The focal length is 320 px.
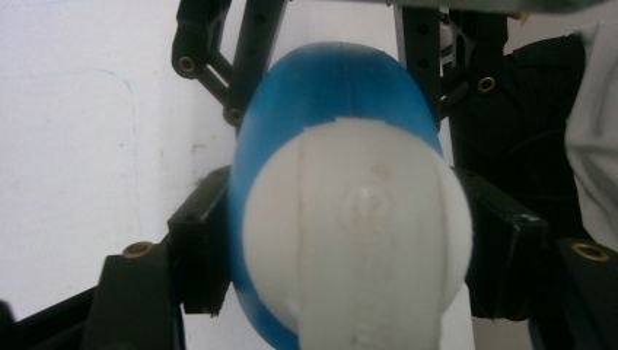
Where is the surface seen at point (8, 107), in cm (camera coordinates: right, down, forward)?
(-28.9, -6.5, 30.2)

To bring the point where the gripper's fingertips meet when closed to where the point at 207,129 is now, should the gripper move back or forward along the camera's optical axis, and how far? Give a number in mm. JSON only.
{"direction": "forward", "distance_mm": 188}

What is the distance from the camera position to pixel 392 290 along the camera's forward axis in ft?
0.21

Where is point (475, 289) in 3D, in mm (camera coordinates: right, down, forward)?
(44, 30, 82)

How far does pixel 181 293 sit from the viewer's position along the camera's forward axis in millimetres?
76

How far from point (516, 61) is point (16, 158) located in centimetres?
59.4

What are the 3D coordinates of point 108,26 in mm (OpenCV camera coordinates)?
(-197, -146, 308)

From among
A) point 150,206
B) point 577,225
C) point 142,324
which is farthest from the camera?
point 577,225

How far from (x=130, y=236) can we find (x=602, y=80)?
0.56 m

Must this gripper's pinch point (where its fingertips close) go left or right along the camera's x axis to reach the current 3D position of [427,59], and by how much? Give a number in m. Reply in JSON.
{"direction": "right", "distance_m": 0.022}

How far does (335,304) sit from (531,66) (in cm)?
49.1

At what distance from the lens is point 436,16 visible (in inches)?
3.80

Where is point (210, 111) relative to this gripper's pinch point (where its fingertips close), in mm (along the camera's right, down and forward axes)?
(-104, -69, 190)

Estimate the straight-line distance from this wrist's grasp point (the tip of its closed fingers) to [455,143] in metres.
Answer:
0.38

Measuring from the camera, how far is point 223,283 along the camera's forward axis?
0.08 m

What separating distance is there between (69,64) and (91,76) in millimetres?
25

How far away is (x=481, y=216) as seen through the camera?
0.08 metres

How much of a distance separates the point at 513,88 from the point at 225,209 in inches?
18.11

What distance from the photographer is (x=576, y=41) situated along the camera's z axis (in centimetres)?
42.2

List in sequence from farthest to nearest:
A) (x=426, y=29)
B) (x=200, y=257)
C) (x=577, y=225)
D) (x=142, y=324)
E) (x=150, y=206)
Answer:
1. (x=577, y=225)
2. (x=150, y=206)
3. (x=426, y=29)
4. (x=200, y=257)
5. (x=142, y=324)

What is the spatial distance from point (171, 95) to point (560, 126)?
464mm

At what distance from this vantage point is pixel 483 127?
16.61 inches

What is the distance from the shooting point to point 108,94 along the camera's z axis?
0.996 feet

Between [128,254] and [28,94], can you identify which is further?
[28,94]

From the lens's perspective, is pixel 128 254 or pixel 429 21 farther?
pixel 429 21

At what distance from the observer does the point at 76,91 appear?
0.995ft
